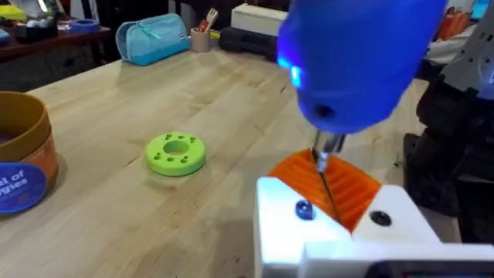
Query: In the real world, how wide is the lime green disc located at (175, 150)? Answer in cm. Digits only.
Result: 8.7
Query: What's the z-distance of the lime green disc located at (175, 150) from the camera? Answer in cm. Digits only.
Result: 44.1
